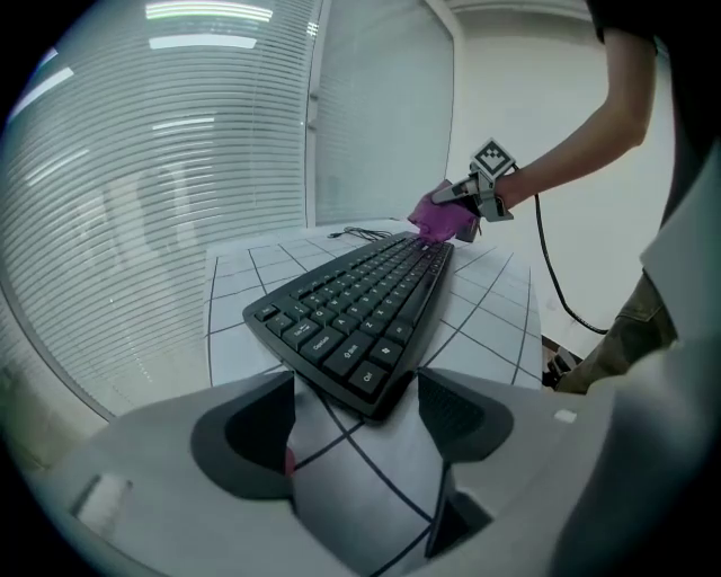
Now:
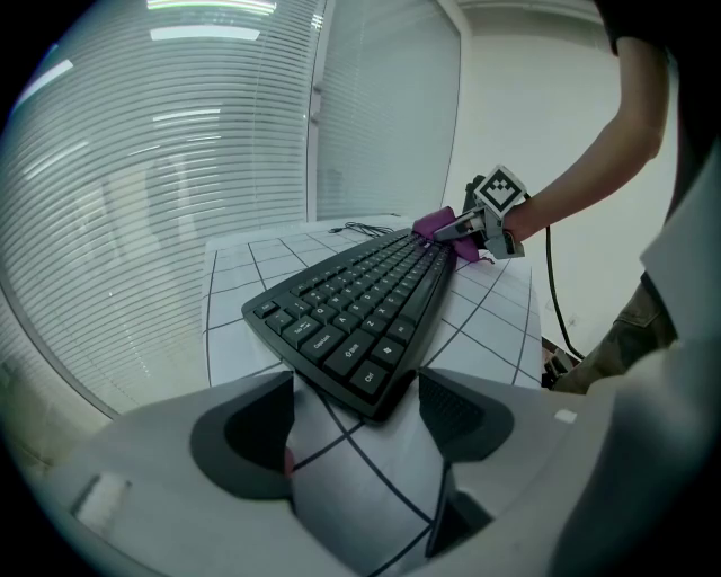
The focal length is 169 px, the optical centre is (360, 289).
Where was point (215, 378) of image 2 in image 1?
[217, 379]
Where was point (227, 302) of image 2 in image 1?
[228, 307]
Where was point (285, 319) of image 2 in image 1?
[285, 322]
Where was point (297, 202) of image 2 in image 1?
[297, 208]
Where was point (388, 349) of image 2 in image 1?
[386, 350]
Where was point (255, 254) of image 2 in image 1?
[255, 259]
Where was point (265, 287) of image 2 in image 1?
[265, 292]
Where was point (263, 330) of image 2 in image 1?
[263, 333]
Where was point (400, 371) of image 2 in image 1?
[399, 371]
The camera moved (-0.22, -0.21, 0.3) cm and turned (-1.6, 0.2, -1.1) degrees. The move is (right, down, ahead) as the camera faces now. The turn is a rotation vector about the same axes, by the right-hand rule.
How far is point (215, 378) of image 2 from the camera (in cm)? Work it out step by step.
Same point in image 1: (217, 379)
Lens distortion: too large to triangulate
Depth by eye ≈ 9.6 cm
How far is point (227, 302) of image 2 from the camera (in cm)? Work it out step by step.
Same point in image 1: (228, 307)
Lens distortion: too large to triangulate
Depth by eye ≈ 16.5 cm
